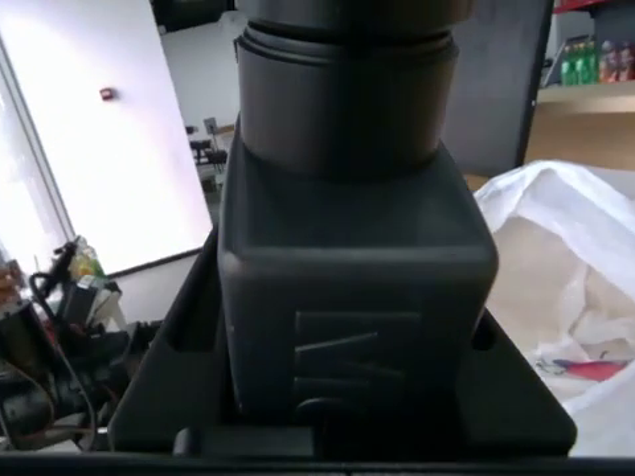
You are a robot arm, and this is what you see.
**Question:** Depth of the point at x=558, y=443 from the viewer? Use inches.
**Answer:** 2.7 inches

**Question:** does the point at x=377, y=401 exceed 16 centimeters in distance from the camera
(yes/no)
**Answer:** no

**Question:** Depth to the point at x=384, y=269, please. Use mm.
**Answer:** 55 millimeters

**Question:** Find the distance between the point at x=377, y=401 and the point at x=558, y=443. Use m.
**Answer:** 0.028 meters

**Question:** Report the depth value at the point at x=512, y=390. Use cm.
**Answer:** 7.6 centimeters

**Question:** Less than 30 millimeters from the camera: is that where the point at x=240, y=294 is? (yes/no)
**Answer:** no

